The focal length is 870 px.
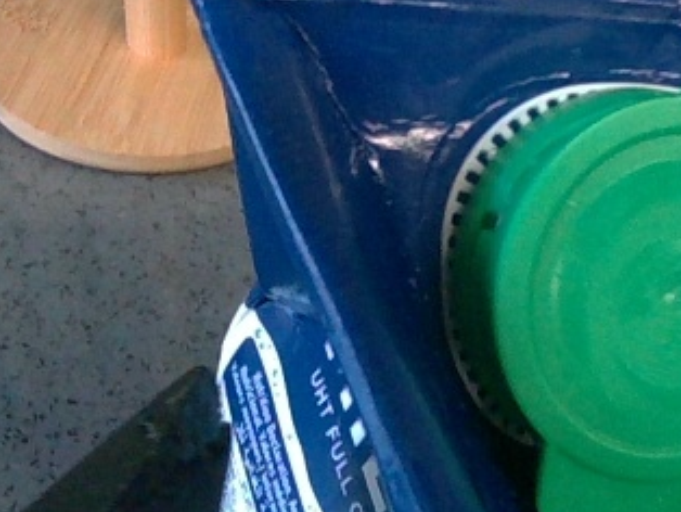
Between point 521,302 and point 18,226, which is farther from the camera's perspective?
point 18,226

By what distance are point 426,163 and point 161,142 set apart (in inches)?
9.85

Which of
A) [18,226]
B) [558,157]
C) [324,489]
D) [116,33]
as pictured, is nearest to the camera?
[558,157]

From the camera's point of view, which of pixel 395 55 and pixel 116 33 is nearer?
pixel 395 55

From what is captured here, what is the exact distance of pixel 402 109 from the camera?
6.6cm

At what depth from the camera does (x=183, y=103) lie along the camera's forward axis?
318mm

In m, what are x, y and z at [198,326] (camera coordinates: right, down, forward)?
(-0.041, 0.021, 0.270)

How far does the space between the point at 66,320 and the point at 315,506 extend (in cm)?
16.6

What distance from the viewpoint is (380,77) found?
0.07 meters

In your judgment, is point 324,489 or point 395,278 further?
point 324,489

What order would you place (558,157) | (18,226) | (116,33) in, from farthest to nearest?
(116,33) > (18,226) > (558,157)

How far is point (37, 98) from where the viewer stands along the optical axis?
12.19 inches

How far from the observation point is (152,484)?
83 mm

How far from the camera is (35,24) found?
1.102ft

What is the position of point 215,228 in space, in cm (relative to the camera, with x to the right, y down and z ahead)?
(-4.0, -0.9, 29.7)

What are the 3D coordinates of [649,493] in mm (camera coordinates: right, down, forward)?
(23, 17, 62)

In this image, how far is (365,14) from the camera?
6.4 cm

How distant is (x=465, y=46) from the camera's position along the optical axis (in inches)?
2.58

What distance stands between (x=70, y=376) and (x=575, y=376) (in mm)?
217

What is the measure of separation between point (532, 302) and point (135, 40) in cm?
29.7

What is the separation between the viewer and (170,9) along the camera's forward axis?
0.32m

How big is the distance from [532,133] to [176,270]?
0.759ft
